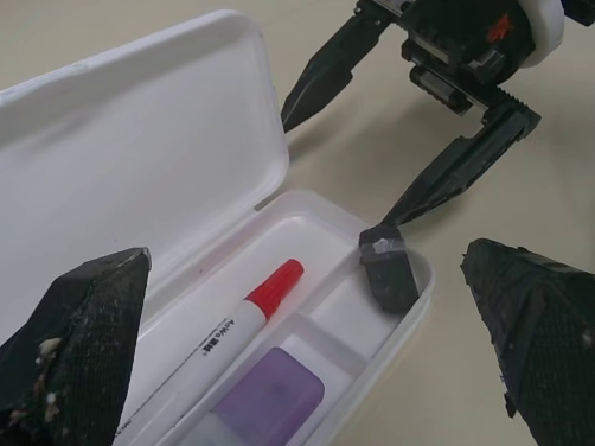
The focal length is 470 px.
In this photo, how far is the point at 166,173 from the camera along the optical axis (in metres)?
0.198

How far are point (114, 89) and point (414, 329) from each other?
16.2cm

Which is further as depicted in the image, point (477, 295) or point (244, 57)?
point (244, 57)

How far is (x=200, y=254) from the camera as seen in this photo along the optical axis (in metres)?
0.228

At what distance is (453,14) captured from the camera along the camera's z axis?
211 mm

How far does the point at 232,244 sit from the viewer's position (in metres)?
0.240

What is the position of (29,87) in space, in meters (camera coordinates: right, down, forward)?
(-0.081, -0.041, 0.138)

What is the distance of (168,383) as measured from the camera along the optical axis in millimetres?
186

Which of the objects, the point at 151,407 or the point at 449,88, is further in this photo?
the point at 449,88

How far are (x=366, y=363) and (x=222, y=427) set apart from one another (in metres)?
0.065

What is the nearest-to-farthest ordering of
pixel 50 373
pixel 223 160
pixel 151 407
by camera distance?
pixel 50 373 → pixel 151 407 → pixel 223 160

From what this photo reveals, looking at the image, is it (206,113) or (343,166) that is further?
(343,166)

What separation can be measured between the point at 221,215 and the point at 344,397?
0.104m

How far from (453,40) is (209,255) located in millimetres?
150

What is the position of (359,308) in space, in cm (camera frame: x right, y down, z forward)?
(2.9, 4.0, 22.2)

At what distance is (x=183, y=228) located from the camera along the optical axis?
21.6 cm

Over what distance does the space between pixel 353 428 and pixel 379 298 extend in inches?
2.29

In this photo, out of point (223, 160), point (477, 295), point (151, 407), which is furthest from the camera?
point (223, 160)

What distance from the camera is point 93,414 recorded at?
6.8 centimetres

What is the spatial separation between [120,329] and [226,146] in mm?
153

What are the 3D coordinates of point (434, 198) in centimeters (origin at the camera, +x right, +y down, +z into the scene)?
(6.3, -1.1, 22.1)

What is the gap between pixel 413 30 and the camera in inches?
8.86

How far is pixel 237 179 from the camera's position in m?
0.239
